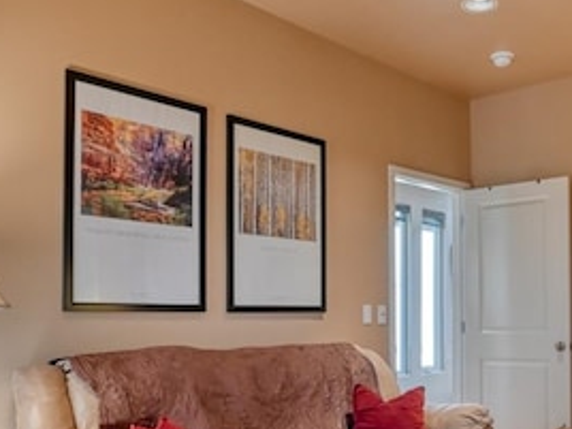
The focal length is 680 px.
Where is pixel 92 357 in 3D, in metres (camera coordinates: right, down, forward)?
(-0.73, 0.56, 2.68)

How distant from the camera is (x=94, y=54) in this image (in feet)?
10.1

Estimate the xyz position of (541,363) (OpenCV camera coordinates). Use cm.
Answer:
(169, 98, 425)

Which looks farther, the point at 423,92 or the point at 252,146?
the point at 423,92

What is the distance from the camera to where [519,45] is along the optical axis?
4.00 m

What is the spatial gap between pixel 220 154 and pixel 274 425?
1.35 meters

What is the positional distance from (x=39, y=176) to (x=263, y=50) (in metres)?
1.42

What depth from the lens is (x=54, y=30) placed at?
298 cm

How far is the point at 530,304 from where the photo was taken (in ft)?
14.3

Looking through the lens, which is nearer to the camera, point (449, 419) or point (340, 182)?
point (449, 419)

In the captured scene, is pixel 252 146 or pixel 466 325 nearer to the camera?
pixel 252 146

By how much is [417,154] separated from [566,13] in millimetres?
1346

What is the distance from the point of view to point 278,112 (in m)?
3.78

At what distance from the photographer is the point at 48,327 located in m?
2.80

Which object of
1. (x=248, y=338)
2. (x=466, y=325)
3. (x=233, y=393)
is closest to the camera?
(x=233, y=393)

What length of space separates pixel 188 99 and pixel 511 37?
6.10 ft

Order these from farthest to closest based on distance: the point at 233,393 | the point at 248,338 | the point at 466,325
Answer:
the point at 466,325 → the point at 248,338 → the point at 233,393

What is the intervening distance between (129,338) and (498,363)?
2.62m

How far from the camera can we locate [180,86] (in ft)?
11.0

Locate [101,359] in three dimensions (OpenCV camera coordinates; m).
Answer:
(-0.69, 0.56, 2.67)

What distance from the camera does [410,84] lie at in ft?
15.2

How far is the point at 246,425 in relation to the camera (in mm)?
2797

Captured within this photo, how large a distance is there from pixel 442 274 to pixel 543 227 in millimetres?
849
